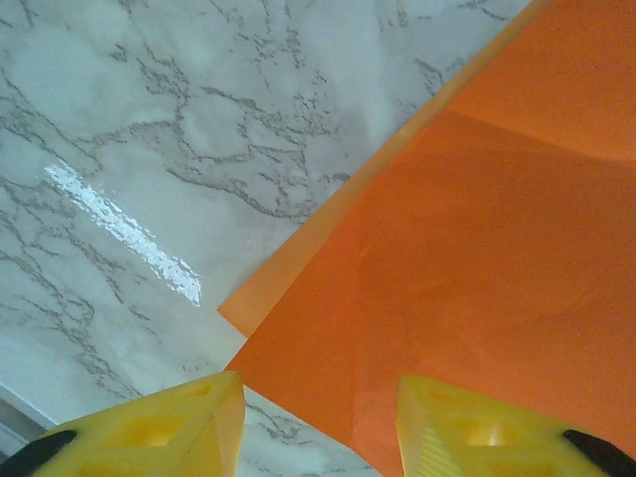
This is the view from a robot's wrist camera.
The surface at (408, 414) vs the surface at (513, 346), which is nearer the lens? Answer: the surface at (408, 414)
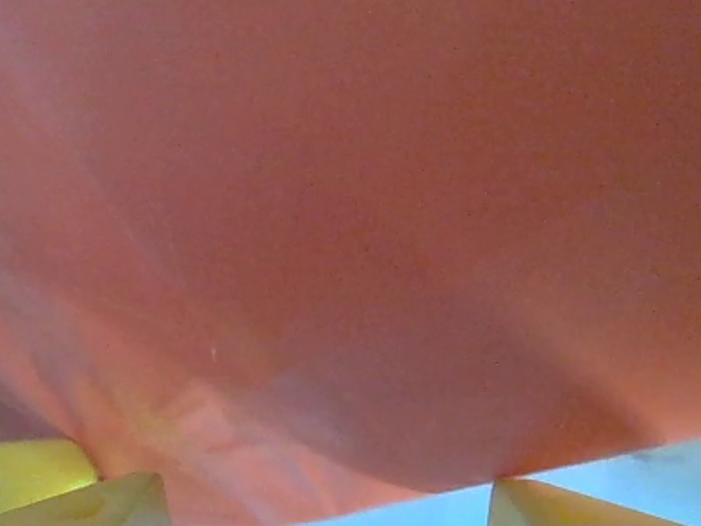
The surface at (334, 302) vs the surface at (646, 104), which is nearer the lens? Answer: the surface at (646, 104)
